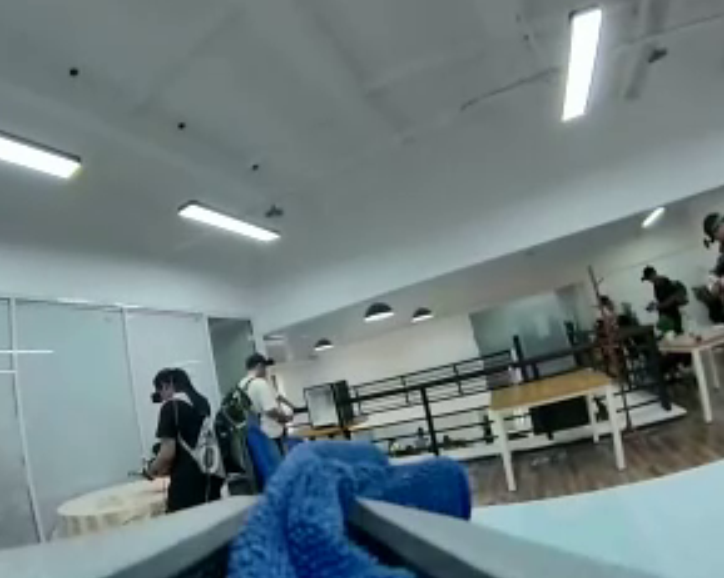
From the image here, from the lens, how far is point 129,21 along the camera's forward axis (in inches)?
76.87

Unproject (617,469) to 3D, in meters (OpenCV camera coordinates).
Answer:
(2.078, 1.395, 2.590)

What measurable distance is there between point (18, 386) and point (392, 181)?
14.431ft

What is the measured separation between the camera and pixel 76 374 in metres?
2.583

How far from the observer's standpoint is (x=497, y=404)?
3136mm

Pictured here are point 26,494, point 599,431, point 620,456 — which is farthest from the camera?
point 599,431

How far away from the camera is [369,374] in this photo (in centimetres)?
673.7

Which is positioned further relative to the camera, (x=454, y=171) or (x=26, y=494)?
(x=454, y=171)

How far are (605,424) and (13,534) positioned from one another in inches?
207.79

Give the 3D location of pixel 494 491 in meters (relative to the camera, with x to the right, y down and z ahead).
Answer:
(1.146, 1.676, 2.881)

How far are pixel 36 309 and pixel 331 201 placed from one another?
360.7 cm

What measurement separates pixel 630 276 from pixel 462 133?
3762mm

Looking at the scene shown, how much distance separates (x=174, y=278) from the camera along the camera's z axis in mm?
3895

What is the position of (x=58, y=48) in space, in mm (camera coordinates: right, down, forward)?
(-2006, -1702, 1873)

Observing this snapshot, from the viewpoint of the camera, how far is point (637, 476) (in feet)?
7.631

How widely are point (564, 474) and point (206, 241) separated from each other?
4590mm

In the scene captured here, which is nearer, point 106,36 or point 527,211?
point 106,36

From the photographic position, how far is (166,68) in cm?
242.8

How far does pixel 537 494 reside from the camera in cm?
260.3

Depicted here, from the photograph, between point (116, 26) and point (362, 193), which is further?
point (362, 193)

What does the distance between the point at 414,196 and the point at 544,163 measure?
153.6 cm

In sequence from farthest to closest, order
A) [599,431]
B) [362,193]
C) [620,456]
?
1. [362,193]
2. [599,431]
3. [620,456]

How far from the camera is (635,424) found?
333.7 centimetres
